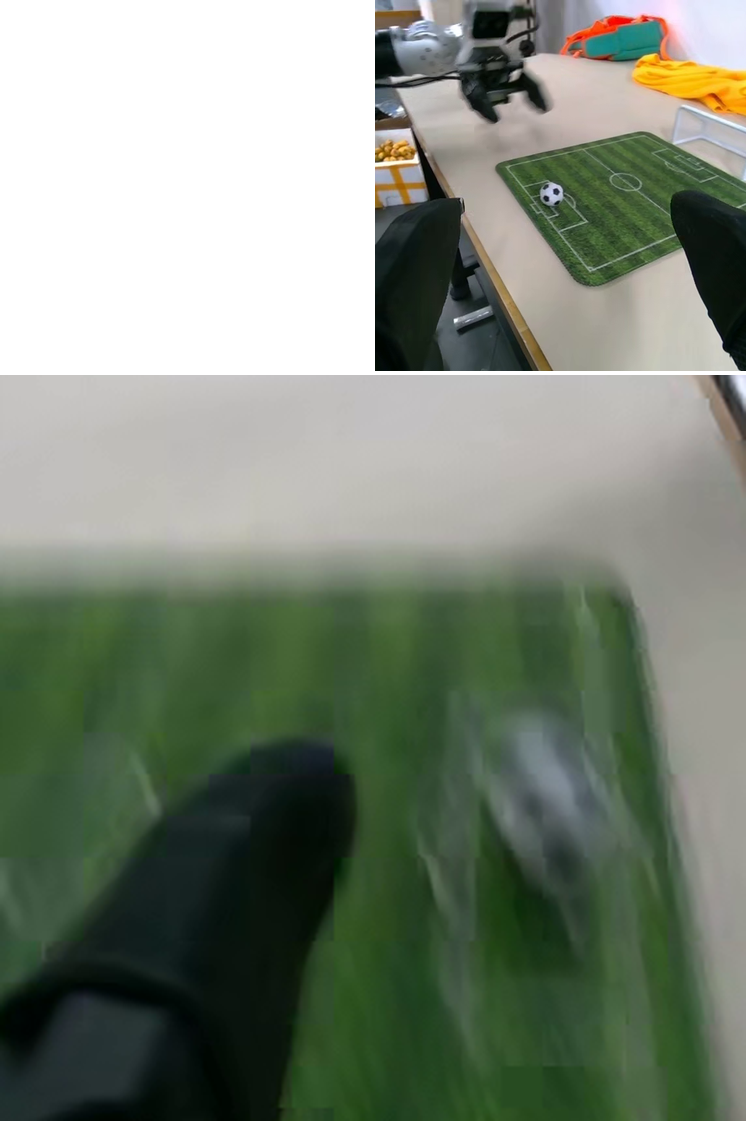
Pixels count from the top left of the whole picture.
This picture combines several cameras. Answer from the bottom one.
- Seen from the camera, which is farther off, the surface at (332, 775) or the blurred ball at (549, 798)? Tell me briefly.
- The blurred ball at (549, 798), by depth.
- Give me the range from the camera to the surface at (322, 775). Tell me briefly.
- 10.4 centimetres.
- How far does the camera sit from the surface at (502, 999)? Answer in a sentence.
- It's about 17.6 centimetres away.
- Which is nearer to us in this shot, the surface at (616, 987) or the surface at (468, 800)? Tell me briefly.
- The surface at (616, 987).
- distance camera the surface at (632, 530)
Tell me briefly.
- Somewhere near 29.2 centimetres.
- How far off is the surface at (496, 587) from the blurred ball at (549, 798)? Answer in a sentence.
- I get 8.5 centimetres.
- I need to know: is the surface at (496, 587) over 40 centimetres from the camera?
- nope
